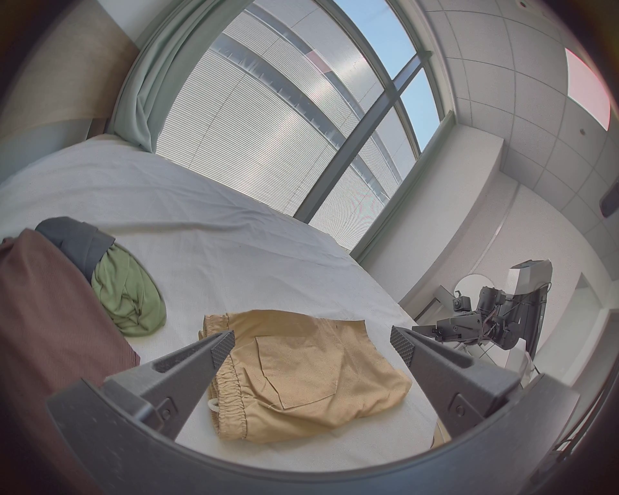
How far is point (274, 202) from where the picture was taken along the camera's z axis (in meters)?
1.387

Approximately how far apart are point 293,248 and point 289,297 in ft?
1.204

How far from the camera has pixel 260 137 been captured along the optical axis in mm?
997

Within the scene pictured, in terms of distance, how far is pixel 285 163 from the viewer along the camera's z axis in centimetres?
121.9

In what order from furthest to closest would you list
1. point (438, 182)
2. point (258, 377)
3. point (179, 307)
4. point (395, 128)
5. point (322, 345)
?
point (438, 182)
point (395, 128)
point (322, 345)
point (179, 307)
point (258, 377)

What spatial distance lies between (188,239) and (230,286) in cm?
16.6

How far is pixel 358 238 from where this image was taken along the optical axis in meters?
2.174

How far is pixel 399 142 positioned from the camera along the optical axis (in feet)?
5.371

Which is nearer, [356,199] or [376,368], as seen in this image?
[376,368]

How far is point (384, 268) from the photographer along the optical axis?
201.8cm

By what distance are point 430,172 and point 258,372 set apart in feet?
8.545

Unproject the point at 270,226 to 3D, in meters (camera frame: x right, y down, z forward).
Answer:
(-0.197, -0.108, 0.846)

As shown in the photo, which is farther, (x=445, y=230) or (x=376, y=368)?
(x=445, y=230)

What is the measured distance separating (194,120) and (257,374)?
1.208 meters

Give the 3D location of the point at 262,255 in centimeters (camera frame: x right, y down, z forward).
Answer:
(-15.3, 2.4, 53.9)

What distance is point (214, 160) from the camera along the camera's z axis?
929 mm

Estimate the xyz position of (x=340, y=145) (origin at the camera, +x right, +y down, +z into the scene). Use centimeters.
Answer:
(28.4, -93.4, 137.0)

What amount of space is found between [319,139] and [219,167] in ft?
2.663

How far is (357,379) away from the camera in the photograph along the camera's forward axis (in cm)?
28.7

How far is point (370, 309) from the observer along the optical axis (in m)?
0.703

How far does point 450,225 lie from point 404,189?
70.8 centimetres

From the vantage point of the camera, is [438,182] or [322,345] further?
[438,182]

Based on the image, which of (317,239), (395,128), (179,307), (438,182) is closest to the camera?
(179,307)
